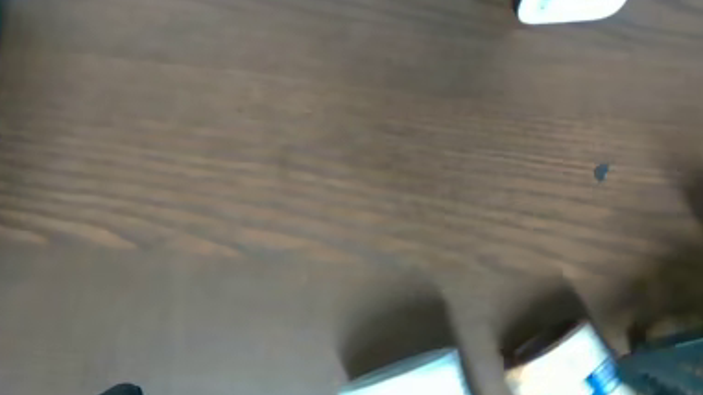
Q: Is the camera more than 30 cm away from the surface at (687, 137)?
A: Yes.
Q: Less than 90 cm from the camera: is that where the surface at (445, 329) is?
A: Yes.
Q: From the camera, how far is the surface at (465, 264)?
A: About 43.3 cm.
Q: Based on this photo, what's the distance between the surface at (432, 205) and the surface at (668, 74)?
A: About 22.8 cm.
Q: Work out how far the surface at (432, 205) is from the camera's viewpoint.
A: About 44.3 cm.
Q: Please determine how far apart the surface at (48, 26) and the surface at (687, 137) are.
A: About 50.3 cm.
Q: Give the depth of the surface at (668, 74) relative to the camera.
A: About 47.4 cm.
